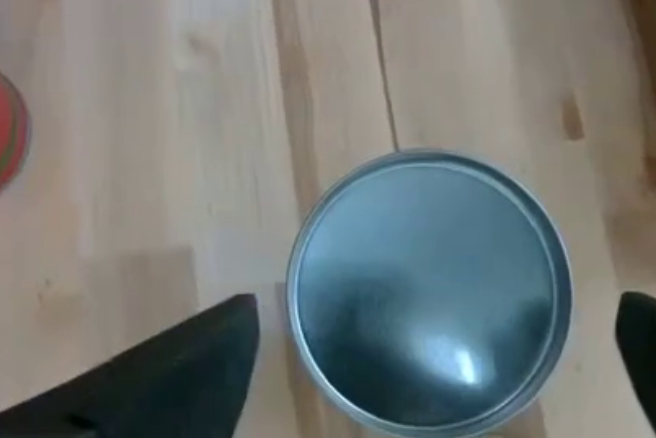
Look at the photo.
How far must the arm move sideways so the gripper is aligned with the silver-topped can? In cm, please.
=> Left: 0.3 centimeters.
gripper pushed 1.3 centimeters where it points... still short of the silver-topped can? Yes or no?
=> Yes.
